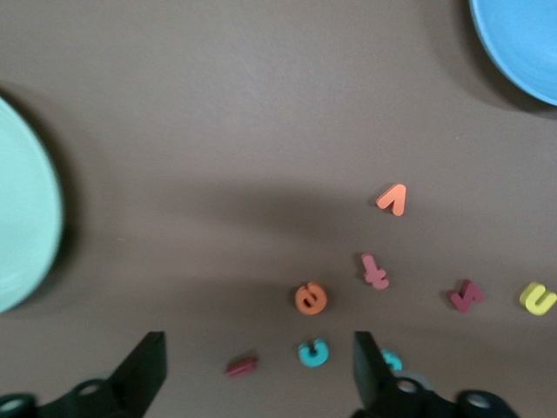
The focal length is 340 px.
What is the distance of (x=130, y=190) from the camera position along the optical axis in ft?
0.887

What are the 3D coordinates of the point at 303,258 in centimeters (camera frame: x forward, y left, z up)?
(28.5, -1.9, -3.8)

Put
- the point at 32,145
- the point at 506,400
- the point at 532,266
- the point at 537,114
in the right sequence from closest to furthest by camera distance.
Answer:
the point at 32,145 → the point at 537,114 → the point at 532,266 → the point at 506,400

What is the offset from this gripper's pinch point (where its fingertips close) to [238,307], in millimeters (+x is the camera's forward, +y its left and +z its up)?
(129, 26, -20)

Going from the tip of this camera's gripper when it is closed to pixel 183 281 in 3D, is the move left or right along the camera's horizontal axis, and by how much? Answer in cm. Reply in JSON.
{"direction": "left", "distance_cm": 7.3}

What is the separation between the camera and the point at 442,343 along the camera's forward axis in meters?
0.303

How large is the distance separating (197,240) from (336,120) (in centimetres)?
14.8

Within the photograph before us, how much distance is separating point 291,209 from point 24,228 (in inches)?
8.41

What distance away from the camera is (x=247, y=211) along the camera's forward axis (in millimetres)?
276

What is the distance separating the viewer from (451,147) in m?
0.266

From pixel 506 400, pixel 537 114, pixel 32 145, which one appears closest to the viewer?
pixel 32 145

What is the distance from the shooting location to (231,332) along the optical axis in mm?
299

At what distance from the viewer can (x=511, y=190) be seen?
10.77 inches

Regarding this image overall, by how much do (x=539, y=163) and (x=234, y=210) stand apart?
0.816 feet

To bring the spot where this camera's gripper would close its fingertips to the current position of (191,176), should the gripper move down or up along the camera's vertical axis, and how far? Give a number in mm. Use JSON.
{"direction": "up", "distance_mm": 91}

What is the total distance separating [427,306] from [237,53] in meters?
0.262

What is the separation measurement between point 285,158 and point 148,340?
0.556 ft

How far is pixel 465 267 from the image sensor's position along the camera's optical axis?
28.8 centimetres

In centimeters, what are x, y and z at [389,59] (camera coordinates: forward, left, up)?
(25.2, -8.1, 11.5)

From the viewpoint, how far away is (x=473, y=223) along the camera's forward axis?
0.279 m

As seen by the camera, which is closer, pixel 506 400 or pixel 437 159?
pixel 437 159

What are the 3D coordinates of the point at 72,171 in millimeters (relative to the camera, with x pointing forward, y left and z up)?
(266, 166, 32)

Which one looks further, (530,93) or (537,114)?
(537,114)

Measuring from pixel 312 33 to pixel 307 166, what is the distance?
0.322 feet

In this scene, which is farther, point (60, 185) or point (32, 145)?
point (60, 185)

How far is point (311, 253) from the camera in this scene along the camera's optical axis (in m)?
0.284

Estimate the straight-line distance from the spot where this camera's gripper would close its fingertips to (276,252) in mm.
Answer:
123
